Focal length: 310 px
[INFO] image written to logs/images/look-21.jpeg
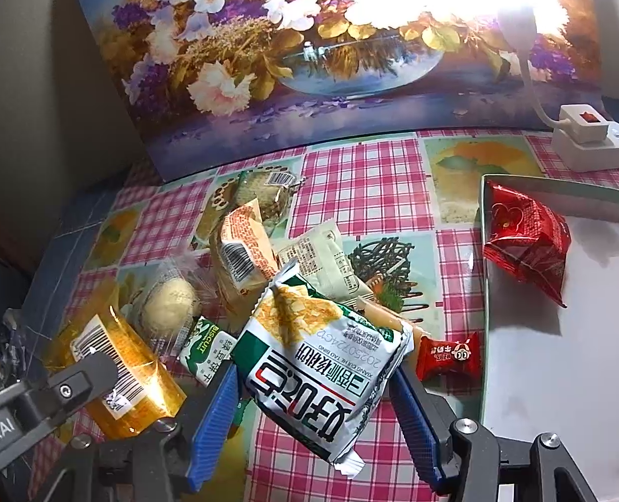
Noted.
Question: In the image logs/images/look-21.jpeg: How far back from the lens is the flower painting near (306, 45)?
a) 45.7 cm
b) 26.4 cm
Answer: b) 26.4 cm

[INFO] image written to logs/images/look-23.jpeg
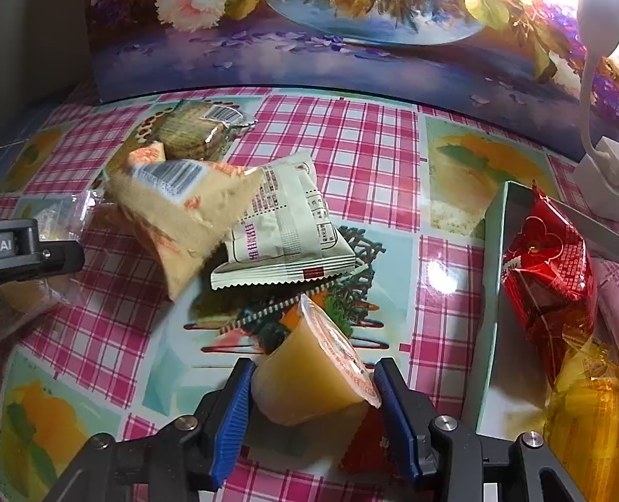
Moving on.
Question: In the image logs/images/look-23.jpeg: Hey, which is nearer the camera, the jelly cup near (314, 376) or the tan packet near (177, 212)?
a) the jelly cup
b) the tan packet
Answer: a) the jelly cup

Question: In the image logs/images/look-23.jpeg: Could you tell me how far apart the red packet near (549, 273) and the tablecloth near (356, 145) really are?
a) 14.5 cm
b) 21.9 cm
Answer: a) 14.5 cm

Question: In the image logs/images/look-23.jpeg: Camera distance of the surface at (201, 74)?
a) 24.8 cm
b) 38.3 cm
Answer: a) 24.8 cm

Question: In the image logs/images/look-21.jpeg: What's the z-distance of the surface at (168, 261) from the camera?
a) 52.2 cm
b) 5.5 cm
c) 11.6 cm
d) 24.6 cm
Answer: d) 24.6 cm

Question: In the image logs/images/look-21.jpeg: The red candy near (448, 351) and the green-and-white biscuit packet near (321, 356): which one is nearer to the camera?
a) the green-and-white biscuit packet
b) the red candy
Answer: a) the green-and-white biscuit packet

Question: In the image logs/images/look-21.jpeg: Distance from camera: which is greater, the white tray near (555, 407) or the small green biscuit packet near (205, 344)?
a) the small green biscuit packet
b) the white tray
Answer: a) the small green biscuit packet

